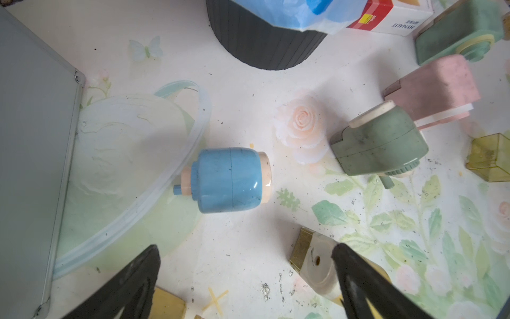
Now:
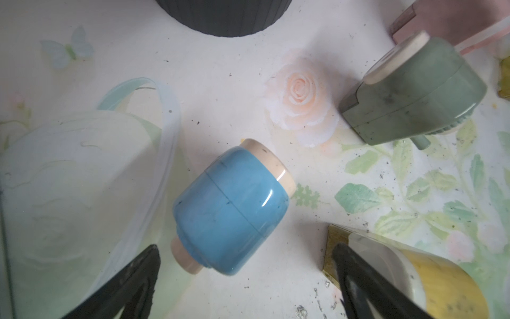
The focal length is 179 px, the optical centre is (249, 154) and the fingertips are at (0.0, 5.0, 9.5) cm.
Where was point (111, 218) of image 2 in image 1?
[143, 173]
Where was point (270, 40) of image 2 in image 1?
[288, 77]
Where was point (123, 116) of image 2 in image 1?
[170, 104]
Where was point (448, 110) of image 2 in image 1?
[398, 158]
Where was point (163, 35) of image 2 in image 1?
[212, 55]
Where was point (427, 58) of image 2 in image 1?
[389, 119]
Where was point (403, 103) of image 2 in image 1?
[370, 146]
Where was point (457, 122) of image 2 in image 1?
[405, 168]
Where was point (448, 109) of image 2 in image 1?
[398, 157]
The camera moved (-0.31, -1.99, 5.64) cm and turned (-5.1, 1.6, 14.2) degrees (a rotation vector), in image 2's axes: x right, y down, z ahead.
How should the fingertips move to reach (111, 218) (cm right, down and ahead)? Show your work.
Same point in image 1: (143, 173)
Lens distortion: small, but non-square pixels can throw off triangulation
Depth ≈ 16.2 cm
Right of the camera ≈ -12.5 cm
Down from the camera ≈ 5.5 cm
From the fingertips = (right, down, depth) - fingertips = (-12.5, 5.5, 16.2) - (0.0, 5.0, 9.5) = (-12.5, 0.5, 6.7) cm
Would closing now pinch that exact spot? no
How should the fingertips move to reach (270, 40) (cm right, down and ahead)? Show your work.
Same point in image 1: (288, 77)
Lens distortion: small, but non-square pixels can throw off triangulation
Depth ≈ 20.8 cm
Right of the camera ≈ 2.4 cm
Down from the camera ≈ -12.4 cm
From the fingertips = (right, down, depth) - fingertips = (2.4, -12.4, 20.8) - (0.0, 5.0, 9.5) = (2.4, -17.4, 11.3) cm
Would closing now pinch that exact spot? no
